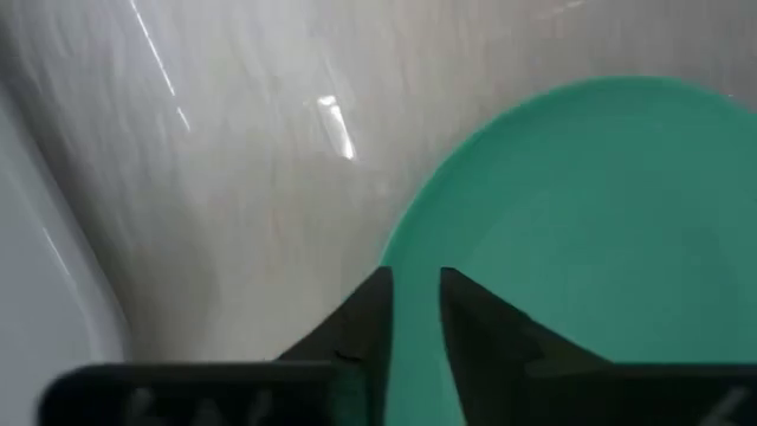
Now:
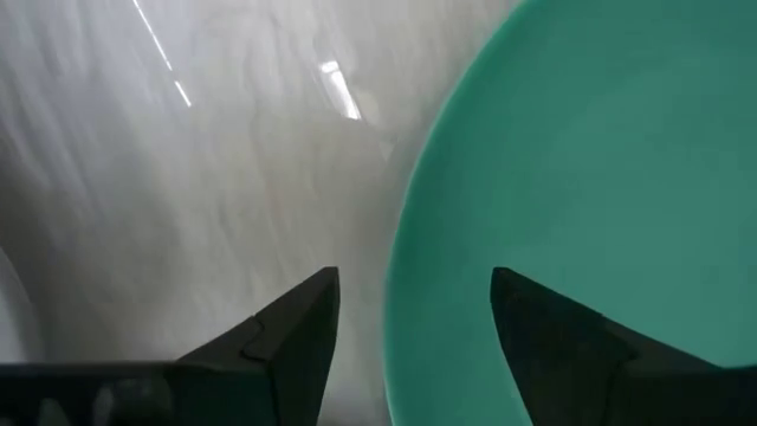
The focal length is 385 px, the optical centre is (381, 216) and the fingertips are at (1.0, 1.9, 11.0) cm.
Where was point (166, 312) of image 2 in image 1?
[207, 320]
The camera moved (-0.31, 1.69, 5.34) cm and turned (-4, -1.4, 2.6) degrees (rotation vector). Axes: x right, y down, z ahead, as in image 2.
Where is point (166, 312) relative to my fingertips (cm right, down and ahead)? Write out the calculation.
Match in image 1: (207, 320)
Lens distortion: small
Without the rotation = (207, 320) rotated by (4, 1.4, -2.6) degrees = (225, 298)
Shift in x = 225 - 166 = 59 px
Pixels from centre = 225 - 381 = -156 px
Depth = (focal length · move right - pixels from centre · move ahead) / shift = (385 · (-0.31) - (-156) · 5.34) / 59 = (-119.35 - (-833.04)) / 59 = 713.69 / 59 = 12.1 cm
Right of the camera ≈ -6.9 cm
Down from the camera ≈ 3.1 cm
Offset = (right, down, depth) - fingertips = (-6.9, 3.1, 12.1) - (1.0, 1.9, 11.0) = (-7.9, 1.2, 1.1) cm
Between the fingers? no
